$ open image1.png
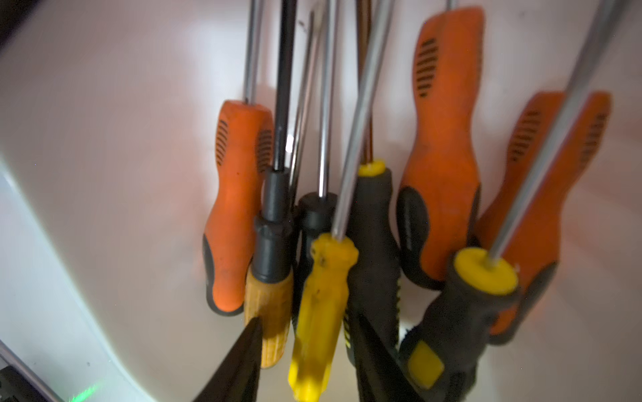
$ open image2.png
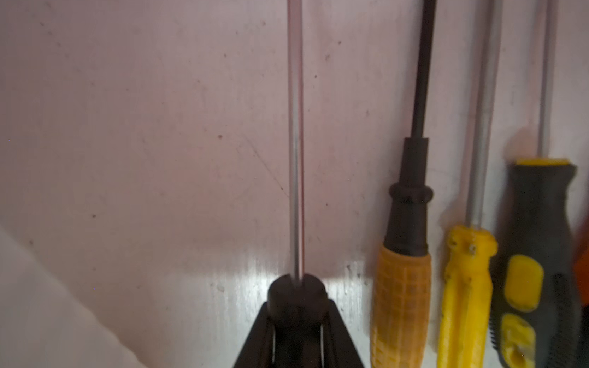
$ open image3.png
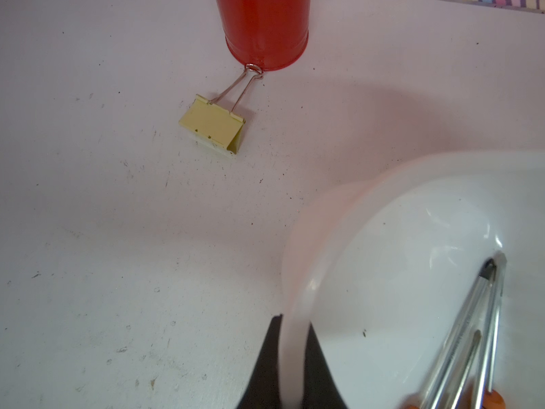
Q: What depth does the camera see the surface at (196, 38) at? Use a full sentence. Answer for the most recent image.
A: From where the picture was taken, the surface at (196, 38) is about 25.8 cm away.
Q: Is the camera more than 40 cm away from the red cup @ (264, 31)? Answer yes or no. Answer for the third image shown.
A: No
